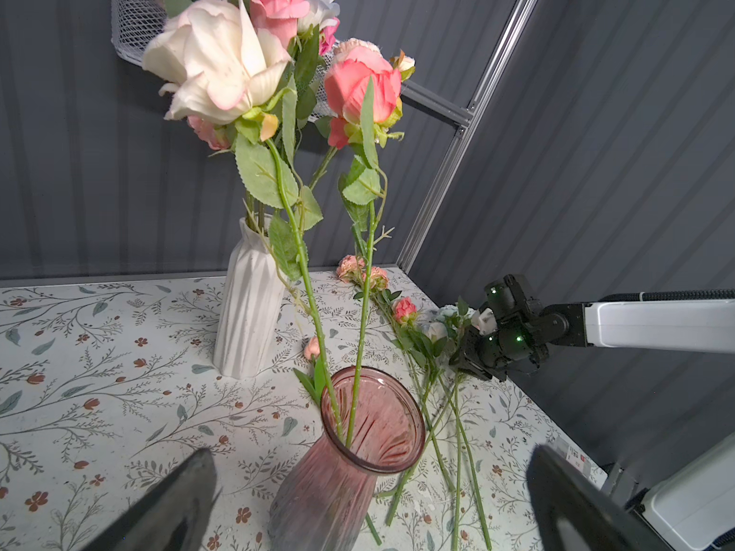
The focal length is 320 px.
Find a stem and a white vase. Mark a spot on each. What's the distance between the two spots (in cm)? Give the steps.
Stem: at (331, 395), depth: about 28.3 cm
White vase: at (253, 289), depth: about 42.3 cm
Gap in the image plane: about 14.9 cm
Depth gap = 42.3 - 28.3 = 14.0 cm
Straight-line distance = sqrt(gap in the image plane^2 + depth gap^2) = sqrt(14.9^2 + 14.0^2) = 20.4 cm
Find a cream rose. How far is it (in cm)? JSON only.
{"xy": [218, 61], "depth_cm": 17.2}
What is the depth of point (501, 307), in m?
0.532
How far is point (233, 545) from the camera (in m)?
0.347
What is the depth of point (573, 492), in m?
0.074
